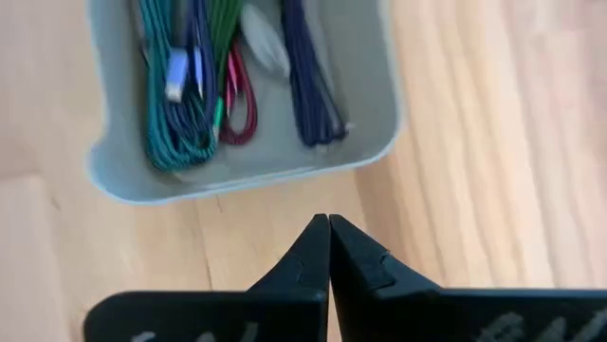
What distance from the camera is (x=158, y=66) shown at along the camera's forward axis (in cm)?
18.0

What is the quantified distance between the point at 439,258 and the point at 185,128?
0.201m

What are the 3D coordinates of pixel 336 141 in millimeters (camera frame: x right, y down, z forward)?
(22, -20, 199)

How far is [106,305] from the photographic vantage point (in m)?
0.034

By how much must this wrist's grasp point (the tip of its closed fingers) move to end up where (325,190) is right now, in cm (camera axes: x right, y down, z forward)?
(0.7, -0.6, 10.9)

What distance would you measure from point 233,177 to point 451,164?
162mm

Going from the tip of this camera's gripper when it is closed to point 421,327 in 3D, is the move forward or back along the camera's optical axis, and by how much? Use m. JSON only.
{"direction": "back", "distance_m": 0.067}

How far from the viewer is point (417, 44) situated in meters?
0.229

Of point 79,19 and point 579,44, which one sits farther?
point 579,44

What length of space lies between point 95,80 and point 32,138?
0.173 feet

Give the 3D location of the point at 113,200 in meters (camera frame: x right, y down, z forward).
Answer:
(-0.122, 0.018, 0.198)

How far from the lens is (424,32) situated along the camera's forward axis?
23.0 cm

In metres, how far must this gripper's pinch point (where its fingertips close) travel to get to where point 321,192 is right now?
0.109

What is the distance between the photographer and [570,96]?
0.810 feet

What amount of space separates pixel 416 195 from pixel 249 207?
0.123 metres

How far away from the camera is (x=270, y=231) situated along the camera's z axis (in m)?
0.212

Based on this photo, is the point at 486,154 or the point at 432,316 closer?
the point at 432,316

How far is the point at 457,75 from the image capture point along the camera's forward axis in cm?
23.3

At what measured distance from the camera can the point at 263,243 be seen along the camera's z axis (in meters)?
0.211

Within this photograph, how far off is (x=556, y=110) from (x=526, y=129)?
0.031 m

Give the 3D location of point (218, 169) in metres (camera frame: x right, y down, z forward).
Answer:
(-0.056, -0.002, 0.207)

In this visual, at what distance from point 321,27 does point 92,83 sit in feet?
0.520

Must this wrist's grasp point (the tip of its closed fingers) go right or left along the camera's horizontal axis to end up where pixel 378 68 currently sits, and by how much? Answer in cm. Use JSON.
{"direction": "right", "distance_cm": 3.0}

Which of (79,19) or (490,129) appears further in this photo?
(490,129)

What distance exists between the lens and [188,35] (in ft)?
0.579

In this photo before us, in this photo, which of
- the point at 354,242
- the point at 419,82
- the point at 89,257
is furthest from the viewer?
the point at 419,82

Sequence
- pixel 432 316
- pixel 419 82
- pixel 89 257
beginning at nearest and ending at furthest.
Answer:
pixel 432 316
pixel 89 257
pixel 419 82
